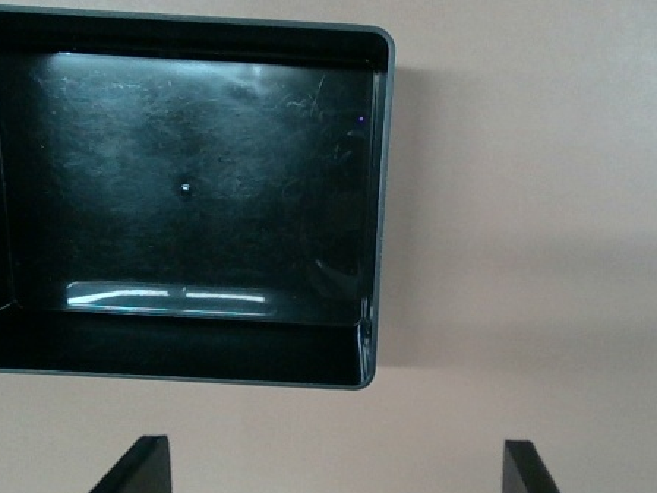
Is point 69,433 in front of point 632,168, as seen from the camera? no
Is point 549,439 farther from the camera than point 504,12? yes
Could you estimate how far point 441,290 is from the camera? Depth: 18.9 inches.
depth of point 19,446 Depth: 21.4 inches.
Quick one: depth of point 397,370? About 19.7 inches from the camera.
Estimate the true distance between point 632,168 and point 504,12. Looks like 6.5 inches.
